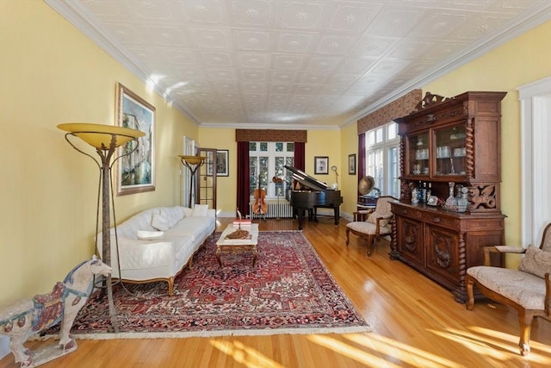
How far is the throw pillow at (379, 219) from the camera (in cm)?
504.7
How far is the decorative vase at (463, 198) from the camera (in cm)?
318.0
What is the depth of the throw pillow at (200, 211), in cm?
552.9
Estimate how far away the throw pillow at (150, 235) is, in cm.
315.2
